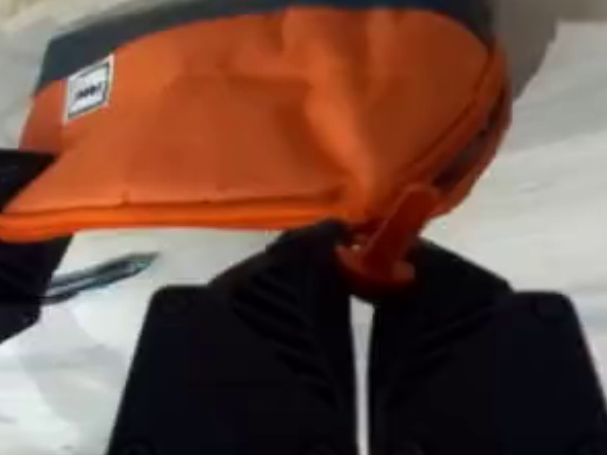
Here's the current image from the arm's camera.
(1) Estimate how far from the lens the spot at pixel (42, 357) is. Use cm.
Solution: Its depth is about 62.1 centimeters.
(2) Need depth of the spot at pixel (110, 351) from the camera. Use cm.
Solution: Depth: 57.1 centimeters.
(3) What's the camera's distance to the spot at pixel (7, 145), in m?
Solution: Maybe 0.436 meters.
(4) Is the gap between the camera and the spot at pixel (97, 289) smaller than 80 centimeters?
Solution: Yes
